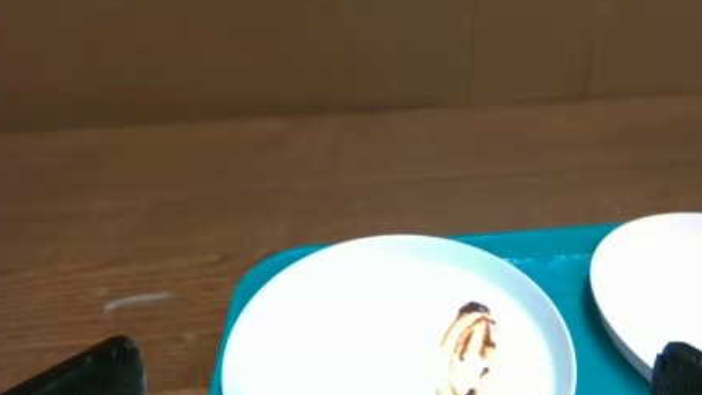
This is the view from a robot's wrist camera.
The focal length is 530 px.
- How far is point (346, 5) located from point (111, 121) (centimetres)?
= 31.1
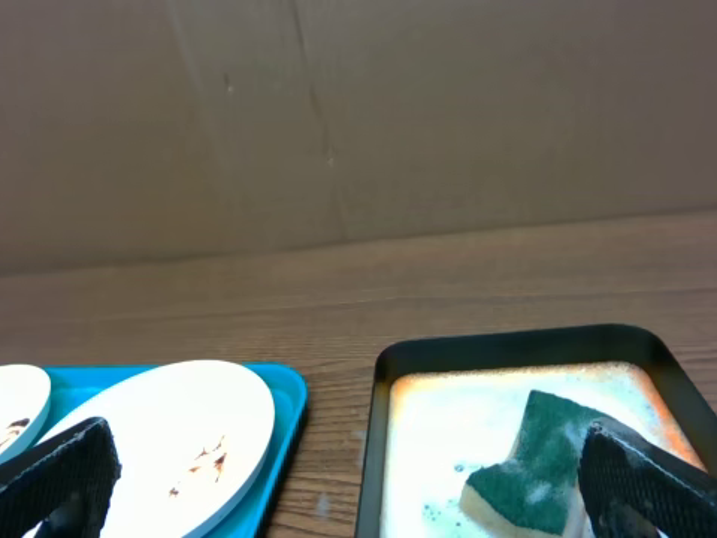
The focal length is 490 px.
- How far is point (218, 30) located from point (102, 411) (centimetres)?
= 42.7
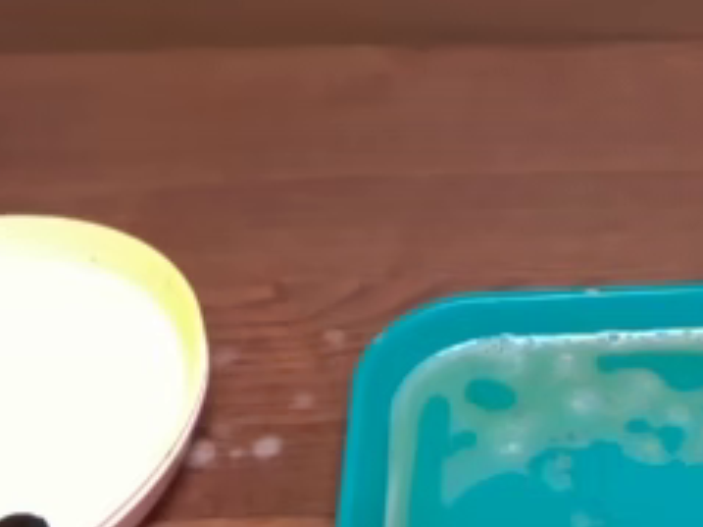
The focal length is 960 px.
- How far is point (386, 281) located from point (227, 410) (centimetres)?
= 9.1
